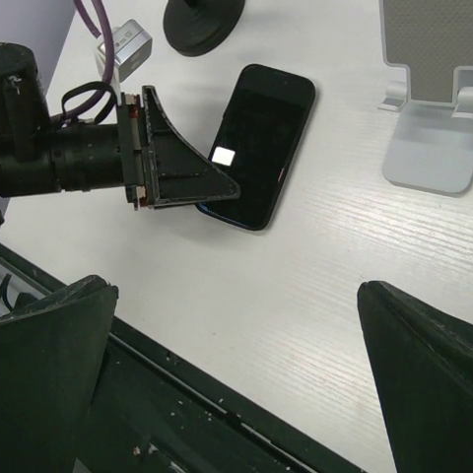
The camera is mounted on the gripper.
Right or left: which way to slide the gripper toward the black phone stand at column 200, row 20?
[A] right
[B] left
B
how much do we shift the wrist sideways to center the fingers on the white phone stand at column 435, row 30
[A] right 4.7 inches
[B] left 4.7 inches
A
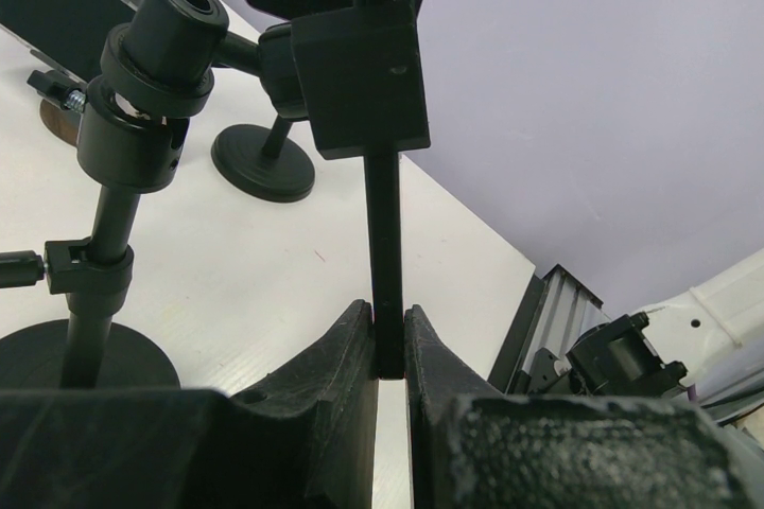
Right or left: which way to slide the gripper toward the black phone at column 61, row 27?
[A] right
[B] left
B
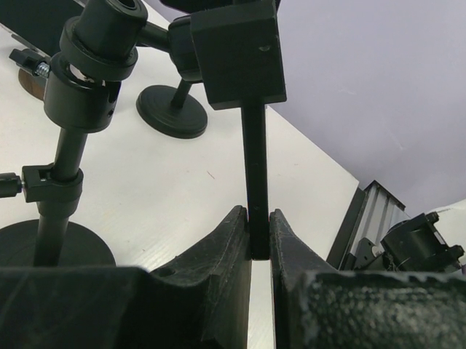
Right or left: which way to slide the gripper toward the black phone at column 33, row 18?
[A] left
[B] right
A
